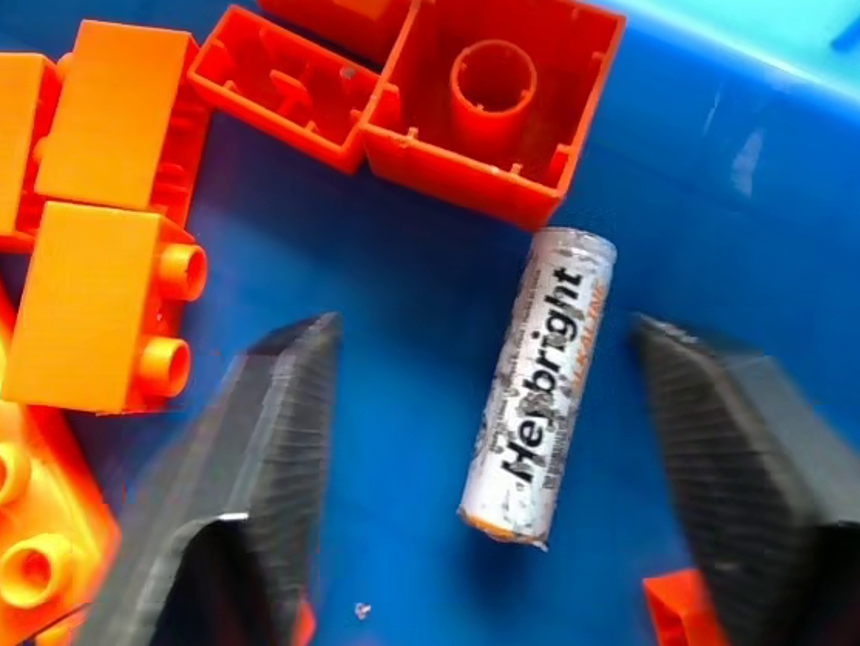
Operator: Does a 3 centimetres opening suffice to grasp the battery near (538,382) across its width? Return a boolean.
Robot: True
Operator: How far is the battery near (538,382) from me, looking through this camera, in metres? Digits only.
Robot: 0.097
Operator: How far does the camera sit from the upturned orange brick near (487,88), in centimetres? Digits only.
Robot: 10.8
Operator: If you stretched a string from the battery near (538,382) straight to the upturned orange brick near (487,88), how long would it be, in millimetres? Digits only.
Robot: 52
